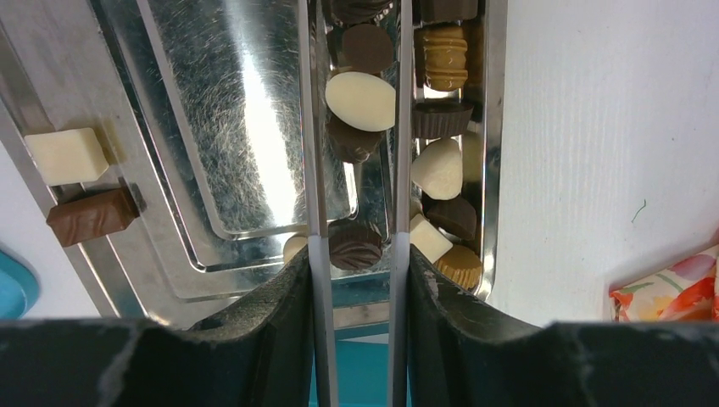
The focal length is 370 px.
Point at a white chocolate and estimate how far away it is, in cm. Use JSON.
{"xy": [360, 97], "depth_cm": 18.2}
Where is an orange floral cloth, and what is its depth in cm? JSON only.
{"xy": [672, 296], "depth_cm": 25.0}
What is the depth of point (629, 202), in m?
0.239
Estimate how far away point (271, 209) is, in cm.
22.3
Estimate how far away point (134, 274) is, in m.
0.236
